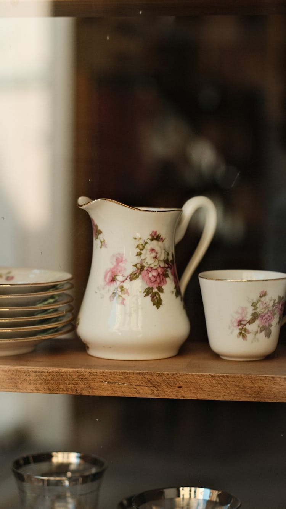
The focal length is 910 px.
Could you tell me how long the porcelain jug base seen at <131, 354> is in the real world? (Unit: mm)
85mm, roughly.
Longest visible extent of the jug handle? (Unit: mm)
Somewhere around 99mm.
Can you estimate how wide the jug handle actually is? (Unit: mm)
Looks like 37mm.
